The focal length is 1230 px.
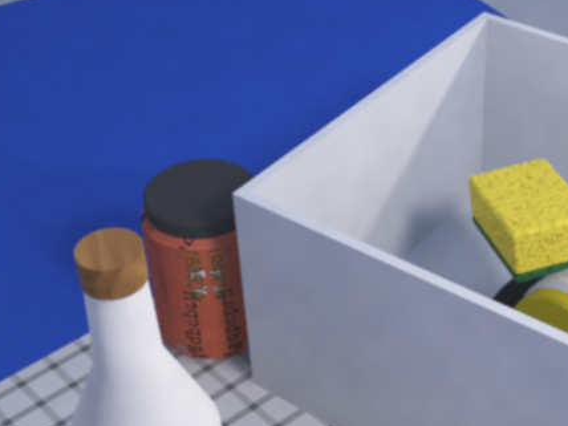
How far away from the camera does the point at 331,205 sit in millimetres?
879

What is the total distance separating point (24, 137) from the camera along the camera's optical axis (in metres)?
1.182

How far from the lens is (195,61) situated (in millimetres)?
1279

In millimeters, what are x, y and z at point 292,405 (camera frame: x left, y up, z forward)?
(-6, -137, 875)

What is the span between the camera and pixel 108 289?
1.759 ft

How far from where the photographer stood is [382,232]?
95.3 centimetres

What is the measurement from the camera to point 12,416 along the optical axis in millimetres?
886

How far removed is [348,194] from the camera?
2.928ft

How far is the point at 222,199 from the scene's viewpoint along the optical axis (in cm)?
86.1

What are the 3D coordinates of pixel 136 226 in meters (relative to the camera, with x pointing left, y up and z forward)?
(0.126, -0.011, 1.058)
